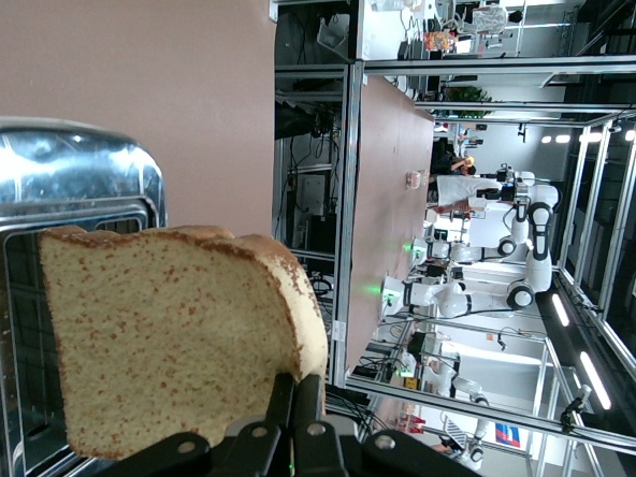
What is the true 3D distance from pixel (34, 181) to the bread seen at (172, 340)? Tell me briefly.
Answer:
It's about 11.7 cm.
Which lies at the greater depth: pixel (233, 1) or the bread seen at (172, 340)? Tell me briefly.
Answer:
Pixel (233, 1) is deeper.
Tell me how far into the scene pixel (34, 181) sits, measured from the camera. Tell me briefly.
Answer:
21.3 cm or so.
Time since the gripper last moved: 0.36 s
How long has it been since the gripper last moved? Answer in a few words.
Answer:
0.36 seconds
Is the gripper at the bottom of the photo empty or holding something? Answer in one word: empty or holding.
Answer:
Holding
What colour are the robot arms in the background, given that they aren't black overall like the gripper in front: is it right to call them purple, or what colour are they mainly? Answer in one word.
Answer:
White
Guess how far pixel (33, 350) is from the lens. Tell me briefly.
Answer:
Around 22.3 cm.
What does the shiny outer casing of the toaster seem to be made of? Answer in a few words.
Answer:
Polished metal
